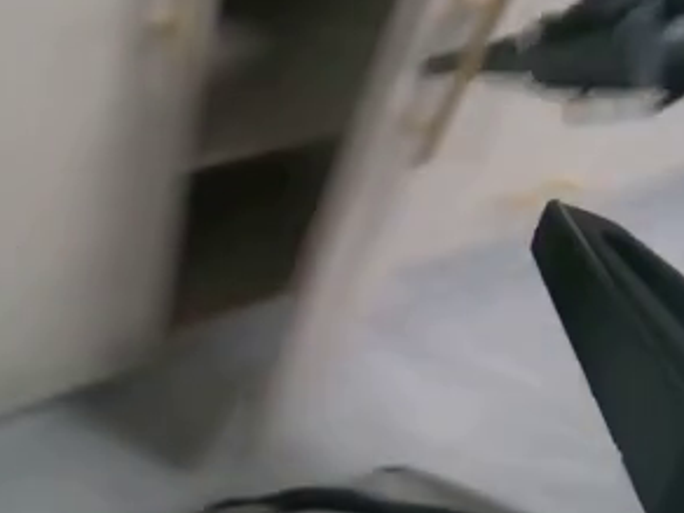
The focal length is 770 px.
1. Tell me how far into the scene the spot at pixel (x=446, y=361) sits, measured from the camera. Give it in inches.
About 46.7in.
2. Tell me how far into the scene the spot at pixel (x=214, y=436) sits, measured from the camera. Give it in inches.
About 38.5in.
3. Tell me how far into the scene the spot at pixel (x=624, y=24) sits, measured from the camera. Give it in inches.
About 18.7in.
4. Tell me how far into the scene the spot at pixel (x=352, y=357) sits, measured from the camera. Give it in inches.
About 44.7in.
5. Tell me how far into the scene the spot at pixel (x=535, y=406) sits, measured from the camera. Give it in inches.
About 46.1in.
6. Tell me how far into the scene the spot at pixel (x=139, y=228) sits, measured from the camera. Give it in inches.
About 27.7in.
